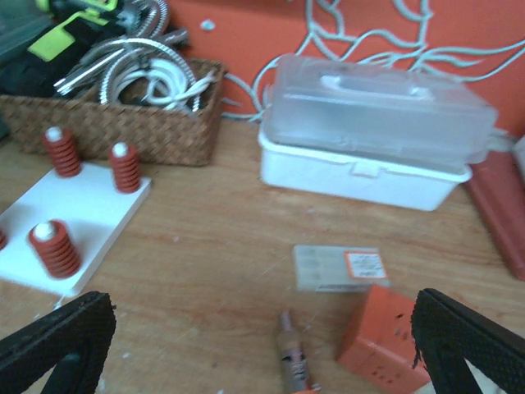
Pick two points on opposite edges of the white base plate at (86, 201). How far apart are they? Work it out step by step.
Physical size ≈ 15.9 cm
Edge pixels: (19, 283), (100, 167)
Apparent size = √((100 - 19)² + (283 - 167)²) = 141 px
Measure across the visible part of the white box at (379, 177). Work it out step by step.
Physical size ≈ 24.7 cm
Edge pixels: (261, 154), (450, 191)
Apparent size = √((450 - 261)² + (191 - 154)²) = 193 px
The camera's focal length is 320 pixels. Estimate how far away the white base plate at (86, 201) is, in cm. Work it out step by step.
Distance from the camera = focal length × physical size / apparent size = 320 × 15.9 / 141 = 36.1 cm
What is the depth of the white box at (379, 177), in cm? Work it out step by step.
Distance from the camera = focal length × physical size / apparent size = 320 × 24.7 / 193 = 41.0 cm
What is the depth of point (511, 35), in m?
0.44
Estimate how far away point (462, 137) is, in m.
0.36
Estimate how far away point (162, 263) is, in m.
0.33
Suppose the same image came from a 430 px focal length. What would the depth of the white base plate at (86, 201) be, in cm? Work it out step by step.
Distance from the camera = focal length × physical size / apparent size = 430 × 15.9 / 141 = 48.5 cm
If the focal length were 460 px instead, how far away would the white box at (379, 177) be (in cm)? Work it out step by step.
Distance from the camera = focal length × physical size / apparent size = 460 × 24.7 / 193 = 58.9 cm
